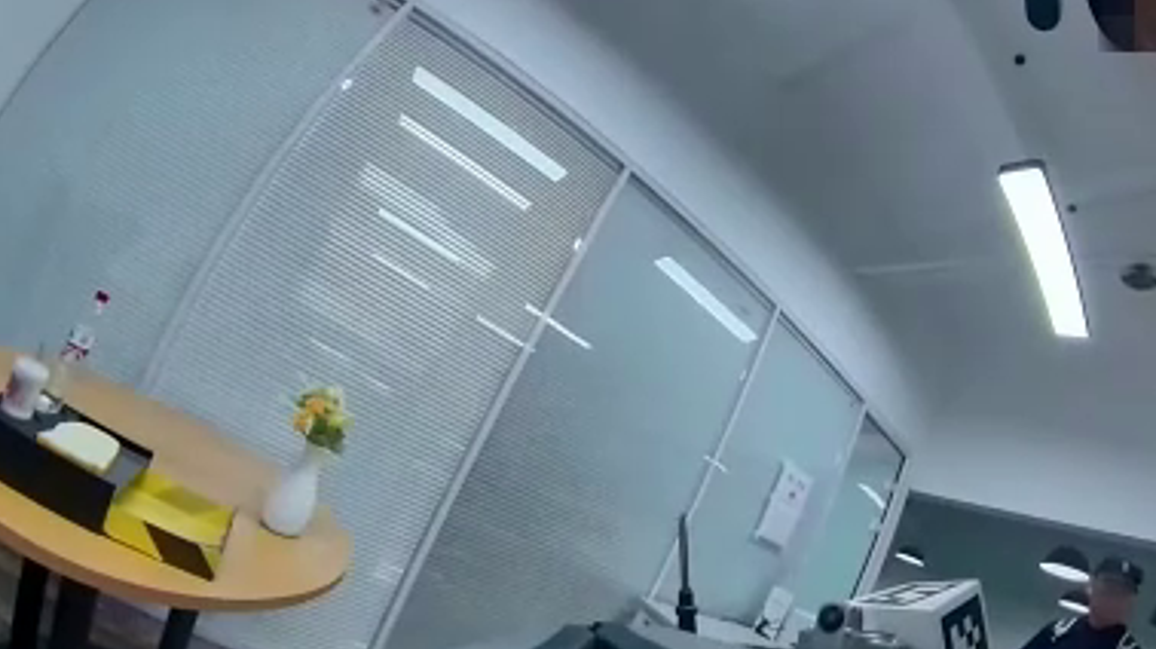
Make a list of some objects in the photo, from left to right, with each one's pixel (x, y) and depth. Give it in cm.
1. white flower vase: [292, 503]; 83.4 cm
2. yellow flower: [319, 414]; 83.0 cm

